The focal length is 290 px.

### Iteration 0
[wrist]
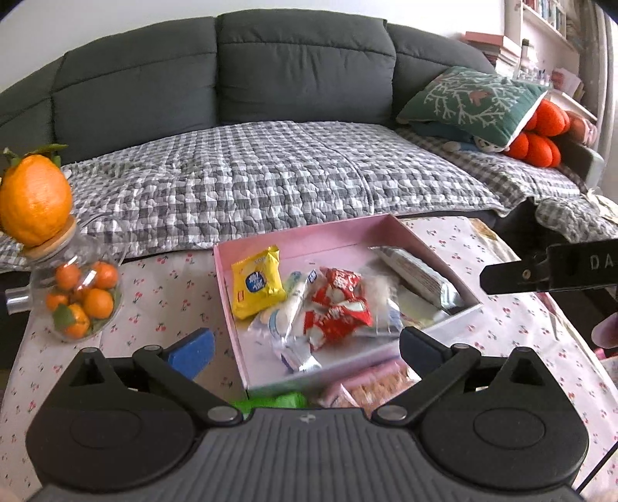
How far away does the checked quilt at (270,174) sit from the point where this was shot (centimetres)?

42.8 centimeters


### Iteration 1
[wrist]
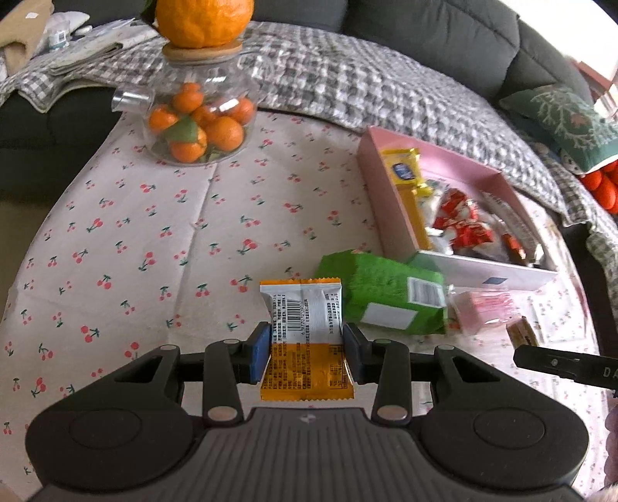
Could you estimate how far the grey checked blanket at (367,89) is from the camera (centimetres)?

35.4 centimeters

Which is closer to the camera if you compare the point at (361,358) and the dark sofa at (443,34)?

the point at (361,358)

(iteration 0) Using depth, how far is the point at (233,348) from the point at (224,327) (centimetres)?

7.9 centimeters

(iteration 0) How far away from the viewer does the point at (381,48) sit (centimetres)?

74.8 centimeters

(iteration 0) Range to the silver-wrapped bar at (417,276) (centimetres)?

30.5 centimeters

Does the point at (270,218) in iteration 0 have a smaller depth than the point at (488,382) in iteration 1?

no

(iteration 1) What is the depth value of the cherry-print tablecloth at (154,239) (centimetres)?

21.9 centimeters

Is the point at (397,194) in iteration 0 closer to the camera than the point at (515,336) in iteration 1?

no

